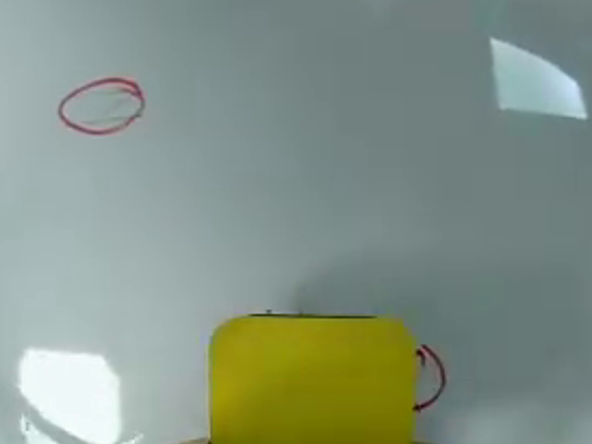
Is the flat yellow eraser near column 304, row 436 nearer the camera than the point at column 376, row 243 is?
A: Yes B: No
A

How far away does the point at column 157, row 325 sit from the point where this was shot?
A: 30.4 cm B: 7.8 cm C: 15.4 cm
C

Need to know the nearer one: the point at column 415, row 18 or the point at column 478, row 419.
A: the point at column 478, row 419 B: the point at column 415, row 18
A

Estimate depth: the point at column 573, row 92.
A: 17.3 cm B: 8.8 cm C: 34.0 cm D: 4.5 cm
A

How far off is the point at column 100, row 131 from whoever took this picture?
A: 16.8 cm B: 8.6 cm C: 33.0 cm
A

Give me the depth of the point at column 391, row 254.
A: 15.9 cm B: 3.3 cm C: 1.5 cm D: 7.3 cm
A

